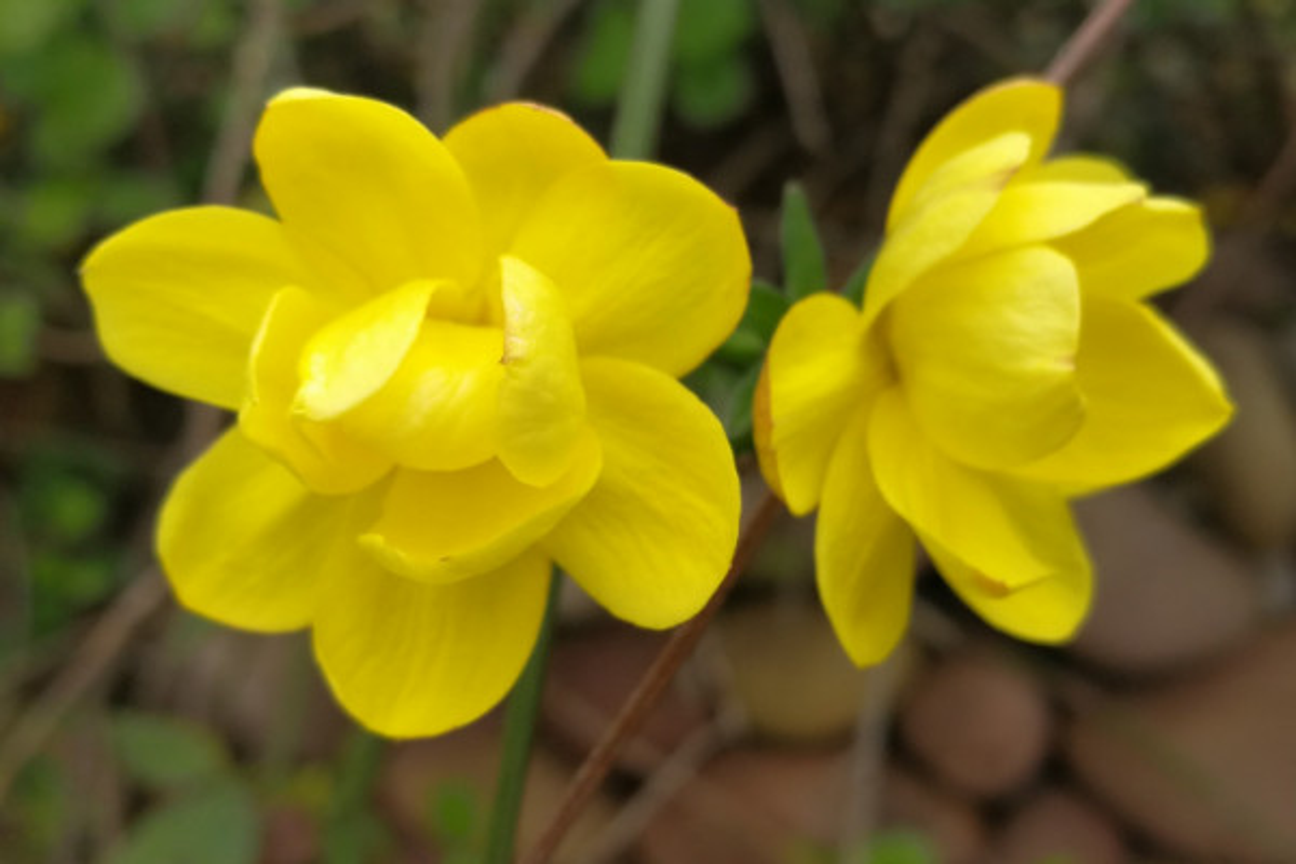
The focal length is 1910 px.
Does the yellow flower at (439, 394) fit in 71 millimetres of space side to side?
A. Yes
B. No
Answer: A
Tell me the width of the green leaf at (85, 100) in the real world.
A. 26 millimetres
B. 13 millimetres
Answer: B
The yellow petal at (651, 500) width?
A. 22 millimetres
B. 11 millimetres
Answer: B
Set the gripper width for the twig at (869, 757): how wide is it?
Answer: 3 millimetres
Which is the more faraway one, the twig at (869, 757) or the yellow flower at (439, 394)?
A. the yellow flower
B. the twig
Answer: B
please estimate depth for the yellow petal at (651, 500)
A. 213 millimetres
B. 385 millimetres
C. 117 millimetres
Answer: C
What's the as-the-crow-flies distance from the twig at (869, 757) to the pebble at (1158, 586)?
A. 37 millimetres
B. 77 millimetres
Answer: A
